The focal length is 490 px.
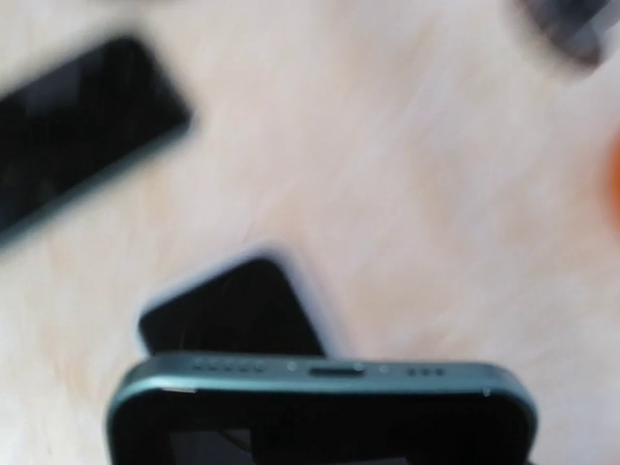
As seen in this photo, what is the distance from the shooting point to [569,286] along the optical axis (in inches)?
10.70

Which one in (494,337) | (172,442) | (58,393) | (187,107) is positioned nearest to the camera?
(172,442)

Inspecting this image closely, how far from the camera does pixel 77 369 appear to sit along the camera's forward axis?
0.20 meters

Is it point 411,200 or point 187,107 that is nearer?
point 187,107

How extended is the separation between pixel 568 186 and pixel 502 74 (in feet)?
0.27

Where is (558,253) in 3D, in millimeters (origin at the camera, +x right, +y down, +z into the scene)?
(151, 12, 274)

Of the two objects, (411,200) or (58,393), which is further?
(411,200)

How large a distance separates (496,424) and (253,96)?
205 mm

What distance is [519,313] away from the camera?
0.26m

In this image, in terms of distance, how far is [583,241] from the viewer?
28.1 cm

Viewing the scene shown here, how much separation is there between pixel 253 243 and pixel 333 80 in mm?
99

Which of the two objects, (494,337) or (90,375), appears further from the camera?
(494,337)

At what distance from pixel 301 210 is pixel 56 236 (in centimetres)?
11.5

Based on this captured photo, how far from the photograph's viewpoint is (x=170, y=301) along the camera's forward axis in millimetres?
206

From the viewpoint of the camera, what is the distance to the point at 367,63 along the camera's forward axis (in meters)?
0.27

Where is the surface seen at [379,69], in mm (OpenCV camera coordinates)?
(41, -91, 266)

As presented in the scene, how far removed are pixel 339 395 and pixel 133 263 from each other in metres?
0.17

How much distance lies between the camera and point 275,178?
0.786 feet

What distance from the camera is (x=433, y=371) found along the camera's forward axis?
7.4 centimetres

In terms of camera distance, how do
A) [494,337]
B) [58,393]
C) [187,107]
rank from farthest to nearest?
1. [494,337]
2. [187,107]
3. [58,393]

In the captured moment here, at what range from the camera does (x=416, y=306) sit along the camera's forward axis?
0.24 metres

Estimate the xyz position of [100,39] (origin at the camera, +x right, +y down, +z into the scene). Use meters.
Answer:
(-0.103, -0.098, 0.229)

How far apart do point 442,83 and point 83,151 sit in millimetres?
198
